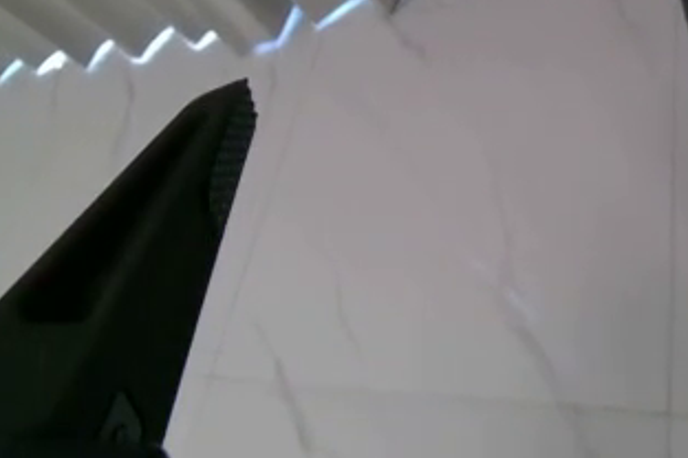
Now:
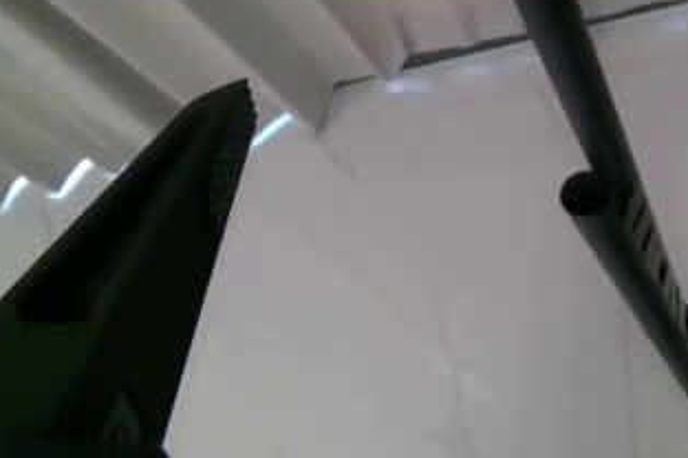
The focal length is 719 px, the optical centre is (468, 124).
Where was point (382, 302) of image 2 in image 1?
[443, 169]
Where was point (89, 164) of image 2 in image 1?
[171, 31]
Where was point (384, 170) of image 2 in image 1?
[453, 53]
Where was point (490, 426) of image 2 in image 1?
[538, 281]
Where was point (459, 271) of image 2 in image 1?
[519, 146]
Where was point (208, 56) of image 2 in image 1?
out of view
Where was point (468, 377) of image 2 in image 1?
[520, 239]
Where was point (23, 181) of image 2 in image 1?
[110, 44]
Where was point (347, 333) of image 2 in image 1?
[408, 195]
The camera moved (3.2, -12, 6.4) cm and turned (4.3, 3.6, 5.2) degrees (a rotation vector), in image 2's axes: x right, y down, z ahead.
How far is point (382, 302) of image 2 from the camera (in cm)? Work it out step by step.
Same point in image 1: (443, 169)
Lens distortion: small
Corrected for the turn = (443, 169) rotated by (-4.3, -3.6, -5.2) degrees = (404, 228)
Parallax in y = 228 − 302 = -74 px
Pixels from centre = 228 − 124 = 104 px
Depth = (focal length × move down − pixels from centre × move ahead) ÷ parallax = (719 × (-12) − 104 × 6.4) ÷ (-74) = (-8628 − 665.6) ÷ (-74) = -9293.6 ÷ (-74) = 125.6 cm
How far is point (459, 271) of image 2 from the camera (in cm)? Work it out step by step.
Same point in image 1: (519, 146)
Lens distortion: small
Corrected for the turn = (519, 146) rotated by (-4.3, -3.6, -5.2) degrees = (478, 197)
Parallax in y = 197 − 271 = -74 px
Pixels from centre = 197 − 124 = 73 px
Depth = (focal length × move down − pixels from centre × move ahead) ÷ parallax = (719 × (-12) − 73 × 6.4) ÷ (-74) = (-8628 − 467.2) ÷ (-74) = -9095.2 ÷ (-74) = 122.9 cm
